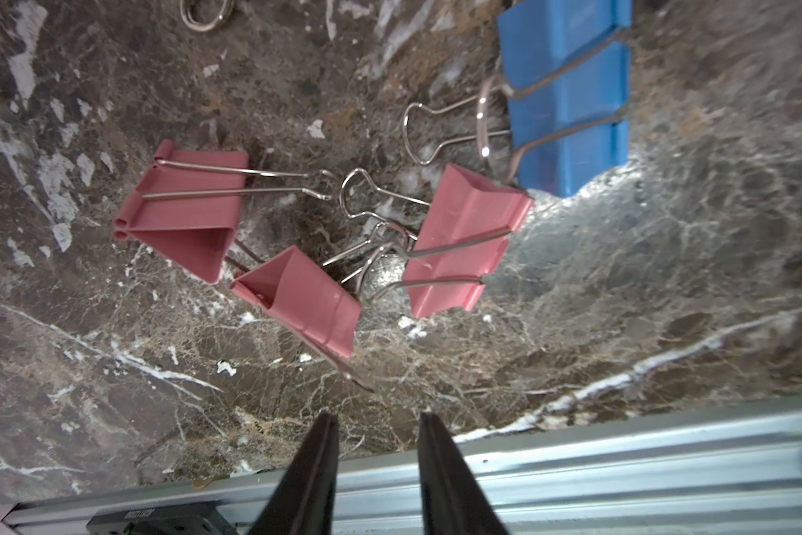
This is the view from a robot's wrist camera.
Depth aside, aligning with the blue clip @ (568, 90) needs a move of 0.051 m right and 0.085 m up.
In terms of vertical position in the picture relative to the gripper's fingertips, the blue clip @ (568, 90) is further up.
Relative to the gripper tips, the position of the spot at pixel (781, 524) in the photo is lower.
